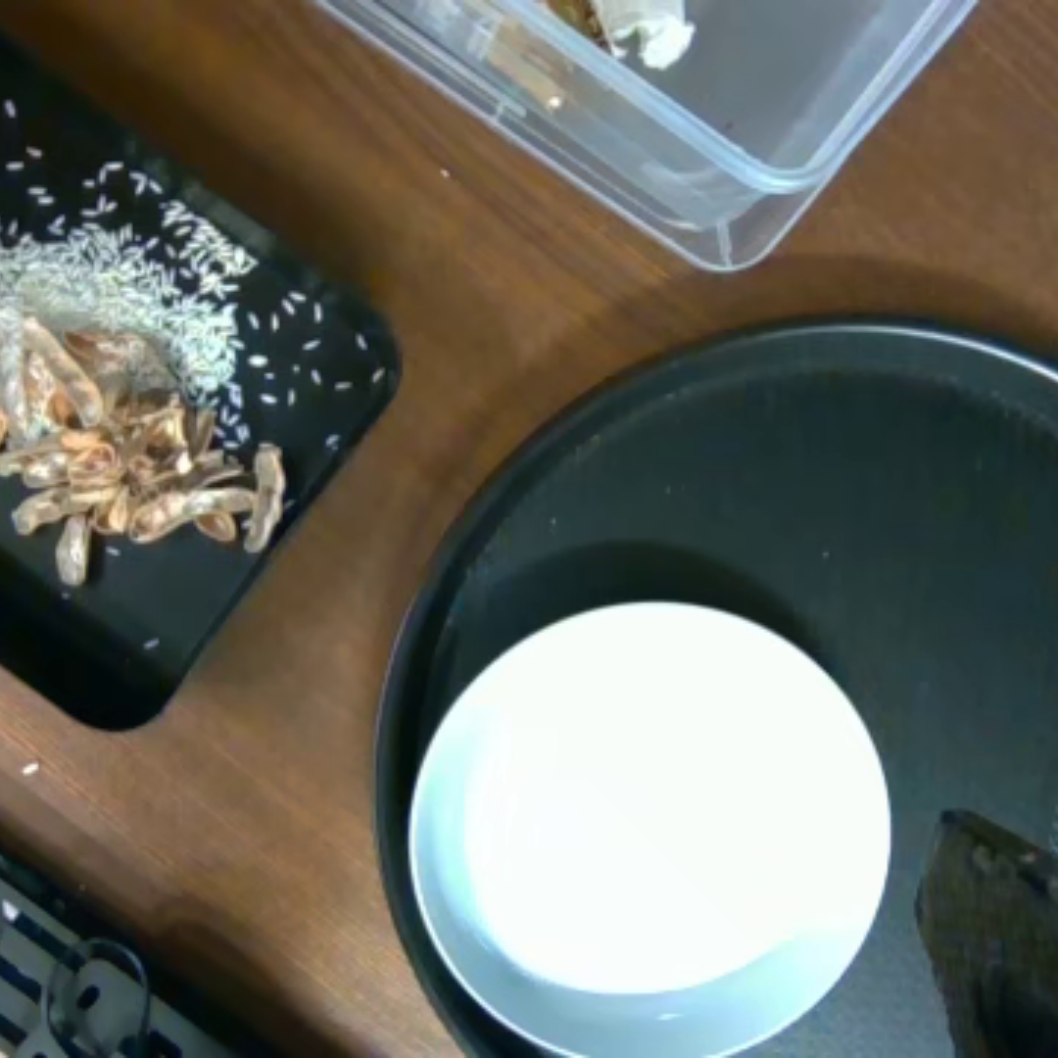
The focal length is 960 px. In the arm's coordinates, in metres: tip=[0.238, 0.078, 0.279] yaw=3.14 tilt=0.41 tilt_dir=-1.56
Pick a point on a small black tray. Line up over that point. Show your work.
Small black tray: pixel (865, 483)
Where the gripper would land: (471, 582)
Gap right in the image ~ 0.157 m
Gap up in the image ~ 0.041 m
Image right, in the arm's axes = (cos(yaw), sin(yaw)) = (cos(3.14), sin(3.14)) = (-1.000, 0.002)
Image up, in the arm's axes = (-sin(yaw), cos(yaw)) = (-0.002, -1.000)
Move = gap right * image right + gap up * image up = 0.157 * (-1.000, 0.002) + 0.041 * (-0.002, -1.000) = (-0.157, -0.041) m
New position = tip + move = (0.238, 0.078) + (-0.157, -0.041) = (0.081, 0.037) m
Distance to move = sqrt((-0.157)**2 + (-0.041)**2) = 0.162 m
Lined up before moving (within 0.02 m)? 0.162 >= 0.02, so no
